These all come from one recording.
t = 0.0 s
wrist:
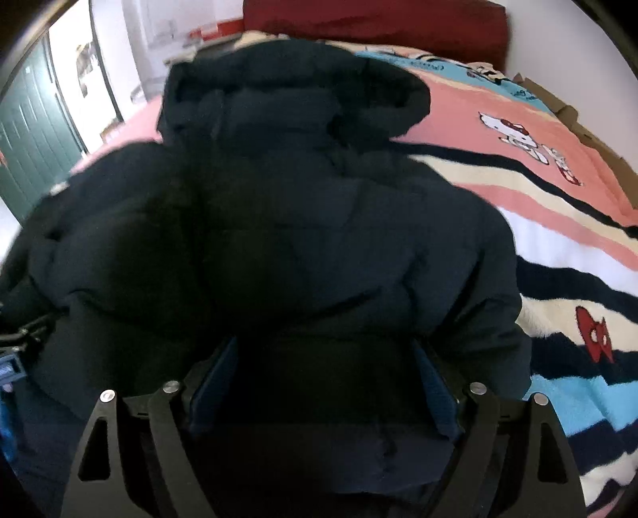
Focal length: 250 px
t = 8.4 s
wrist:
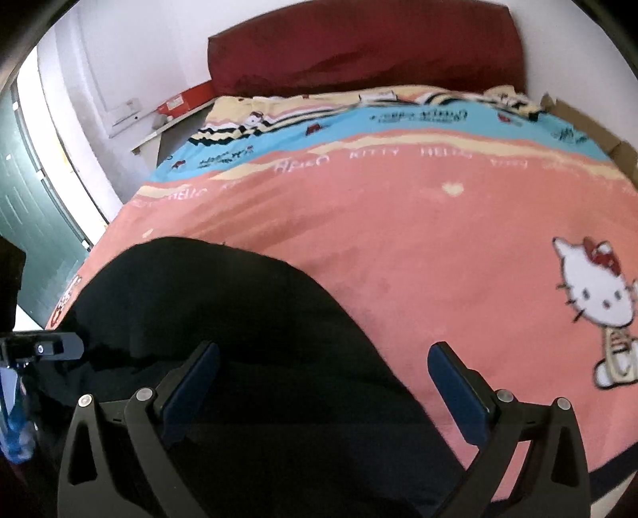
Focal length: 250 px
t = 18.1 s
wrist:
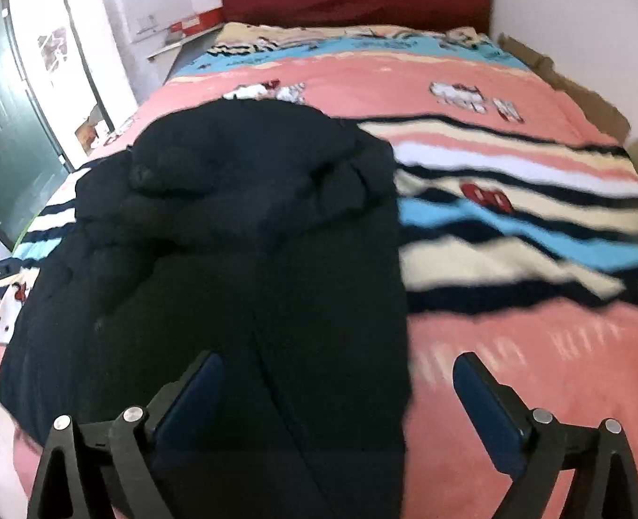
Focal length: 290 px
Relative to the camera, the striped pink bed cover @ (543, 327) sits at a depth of 19.7 centimetres.
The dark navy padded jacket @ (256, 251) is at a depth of 27.1 centimetres.
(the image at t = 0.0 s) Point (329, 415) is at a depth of 8.8 centimetres.
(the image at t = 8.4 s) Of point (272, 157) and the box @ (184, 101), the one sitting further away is the box @ (184, 101).
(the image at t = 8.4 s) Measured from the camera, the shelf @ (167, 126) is 76.9 centimetres away.
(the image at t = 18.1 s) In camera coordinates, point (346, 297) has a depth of 21.1 centimetres.
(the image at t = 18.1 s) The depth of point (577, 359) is 16.6 centimetres.
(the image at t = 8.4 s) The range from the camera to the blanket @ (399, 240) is 25.6 centimetres.
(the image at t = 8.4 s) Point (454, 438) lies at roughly 12.5 centimetres from the camera.
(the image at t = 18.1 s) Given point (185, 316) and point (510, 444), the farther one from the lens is point (185, 316).
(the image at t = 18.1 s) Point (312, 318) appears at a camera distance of 20.1 centimetres.
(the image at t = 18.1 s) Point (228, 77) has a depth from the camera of 81.6 centimetres.
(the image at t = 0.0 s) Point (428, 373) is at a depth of 8.6 centimetres.
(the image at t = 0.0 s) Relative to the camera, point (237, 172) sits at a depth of 16.1 centimetres.
